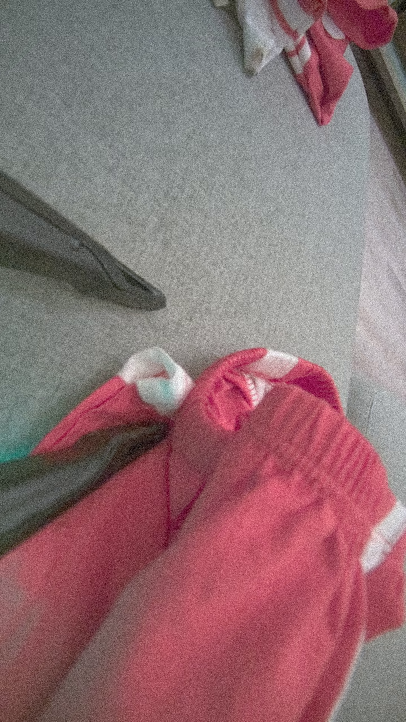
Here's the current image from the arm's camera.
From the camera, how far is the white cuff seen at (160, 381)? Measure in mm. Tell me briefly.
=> Roughly 88 mm.
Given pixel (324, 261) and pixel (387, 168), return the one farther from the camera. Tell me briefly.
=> My answer is pixel (387, 168).
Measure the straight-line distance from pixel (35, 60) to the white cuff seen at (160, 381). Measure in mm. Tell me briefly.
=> roughly 116 mm
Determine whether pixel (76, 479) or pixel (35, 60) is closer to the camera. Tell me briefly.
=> Pixel (76, 479) is nearer the lens.
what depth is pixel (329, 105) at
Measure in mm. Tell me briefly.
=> I'd estimate 199 mm.
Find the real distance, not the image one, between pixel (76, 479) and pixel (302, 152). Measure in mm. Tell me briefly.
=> 236 mm
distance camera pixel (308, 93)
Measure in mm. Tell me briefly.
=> About 195 mm.
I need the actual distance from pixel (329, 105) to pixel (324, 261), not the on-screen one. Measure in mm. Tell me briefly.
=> Straight line: 120 mm.
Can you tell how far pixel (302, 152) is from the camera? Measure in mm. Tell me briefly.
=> Roughly 186 mm.
